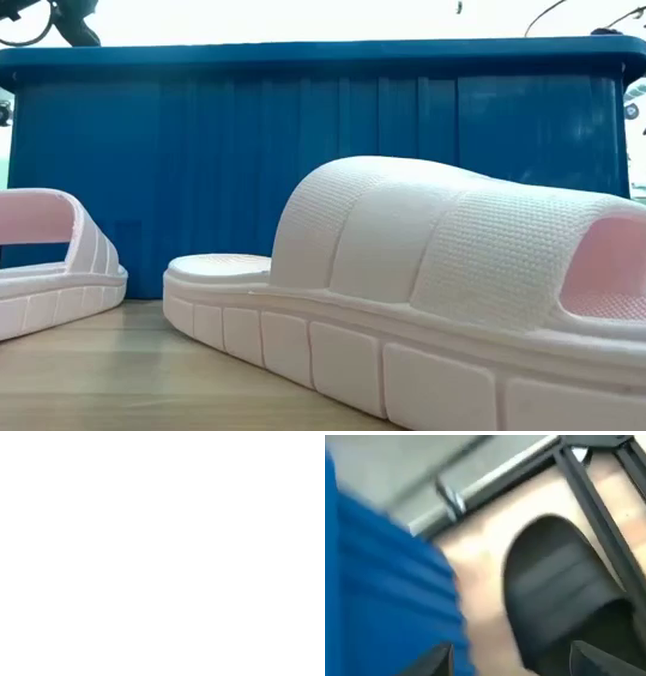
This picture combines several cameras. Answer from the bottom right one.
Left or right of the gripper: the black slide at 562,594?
Right
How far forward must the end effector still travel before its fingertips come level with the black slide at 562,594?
0.15 m
